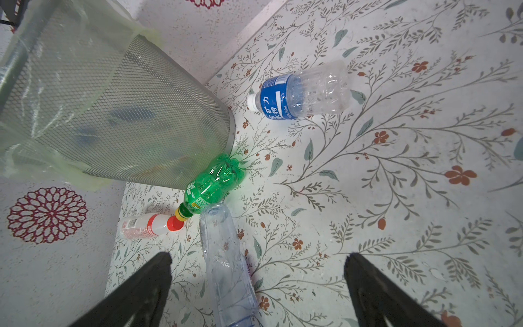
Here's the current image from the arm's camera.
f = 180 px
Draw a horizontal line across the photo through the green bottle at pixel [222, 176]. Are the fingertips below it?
yes
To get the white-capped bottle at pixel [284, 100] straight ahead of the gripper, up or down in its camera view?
up
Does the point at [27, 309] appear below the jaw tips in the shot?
yes
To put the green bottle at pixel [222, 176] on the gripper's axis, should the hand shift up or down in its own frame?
down
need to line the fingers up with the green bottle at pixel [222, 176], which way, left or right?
left
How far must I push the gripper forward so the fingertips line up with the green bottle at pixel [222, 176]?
0.204 meters
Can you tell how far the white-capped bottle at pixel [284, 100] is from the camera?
0.264 meters
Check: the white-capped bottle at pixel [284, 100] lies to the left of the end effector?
no
